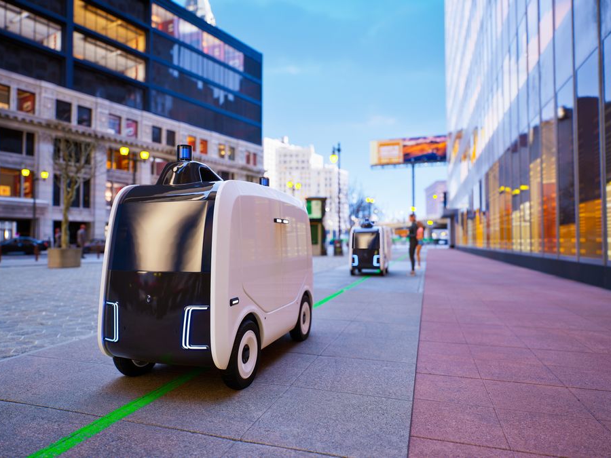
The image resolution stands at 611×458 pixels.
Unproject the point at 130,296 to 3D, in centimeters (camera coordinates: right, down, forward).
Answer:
(-167, 64, 381)

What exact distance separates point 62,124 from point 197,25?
2495 centimetres

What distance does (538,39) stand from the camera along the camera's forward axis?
661 inches

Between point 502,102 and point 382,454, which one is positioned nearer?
point 382,454

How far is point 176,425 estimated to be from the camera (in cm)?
313

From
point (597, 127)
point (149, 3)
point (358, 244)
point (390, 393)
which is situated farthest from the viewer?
point (149, 3)

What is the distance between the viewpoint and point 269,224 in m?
4.63

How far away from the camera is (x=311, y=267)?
644 cm

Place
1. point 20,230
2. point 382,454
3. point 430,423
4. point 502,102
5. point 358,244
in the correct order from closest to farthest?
1. point 382,454
2. point 430,423
3. point 358,244
4. point 502,102
5. point 20,230

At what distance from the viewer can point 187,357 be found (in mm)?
3647

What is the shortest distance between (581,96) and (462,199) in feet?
103

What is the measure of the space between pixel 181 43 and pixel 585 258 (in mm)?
51888

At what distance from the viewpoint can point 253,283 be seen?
4.15 m

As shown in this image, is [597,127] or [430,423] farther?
[597,127]

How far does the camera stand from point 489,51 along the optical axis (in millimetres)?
27039

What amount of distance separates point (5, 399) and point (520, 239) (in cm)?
2051

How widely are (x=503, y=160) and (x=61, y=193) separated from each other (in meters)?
38.4

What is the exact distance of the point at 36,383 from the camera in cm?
397

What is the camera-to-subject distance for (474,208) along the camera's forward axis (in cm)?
3425

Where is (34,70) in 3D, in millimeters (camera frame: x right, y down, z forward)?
(-25657, -15054, 37667)

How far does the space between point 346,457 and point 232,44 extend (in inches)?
2541

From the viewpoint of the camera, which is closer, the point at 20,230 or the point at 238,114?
the point at 20,230

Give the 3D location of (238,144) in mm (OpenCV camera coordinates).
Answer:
(-9870, -12354, 59350)
